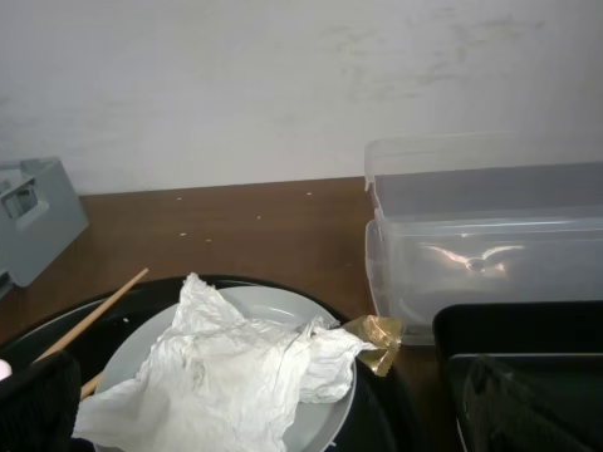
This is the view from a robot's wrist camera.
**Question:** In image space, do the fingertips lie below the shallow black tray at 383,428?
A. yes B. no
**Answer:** B.

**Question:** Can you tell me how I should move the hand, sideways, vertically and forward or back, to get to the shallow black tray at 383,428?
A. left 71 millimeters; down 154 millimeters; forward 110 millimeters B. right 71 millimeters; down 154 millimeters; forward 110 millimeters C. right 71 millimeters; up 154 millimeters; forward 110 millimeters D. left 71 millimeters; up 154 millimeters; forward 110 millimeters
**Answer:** B.

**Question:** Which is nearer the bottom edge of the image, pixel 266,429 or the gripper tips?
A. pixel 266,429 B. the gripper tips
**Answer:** A.

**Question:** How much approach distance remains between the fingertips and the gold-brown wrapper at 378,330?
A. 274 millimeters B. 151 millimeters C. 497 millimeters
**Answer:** B.

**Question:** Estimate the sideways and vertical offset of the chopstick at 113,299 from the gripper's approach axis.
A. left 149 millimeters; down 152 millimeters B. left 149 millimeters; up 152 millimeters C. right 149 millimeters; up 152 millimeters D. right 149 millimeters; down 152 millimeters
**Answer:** A.

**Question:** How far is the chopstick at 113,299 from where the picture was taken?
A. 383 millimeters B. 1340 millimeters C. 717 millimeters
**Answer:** A.

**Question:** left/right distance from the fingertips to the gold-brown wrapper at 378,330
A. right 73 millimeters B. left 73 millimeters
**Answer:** A.

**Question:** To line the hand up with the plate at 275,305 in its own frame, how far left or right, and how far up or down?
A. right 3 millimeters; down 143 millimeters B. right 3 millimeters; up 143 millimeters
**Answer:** A.

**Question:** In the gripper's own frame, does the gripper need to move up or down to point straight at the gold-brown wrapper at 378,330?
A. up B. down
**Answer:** B.

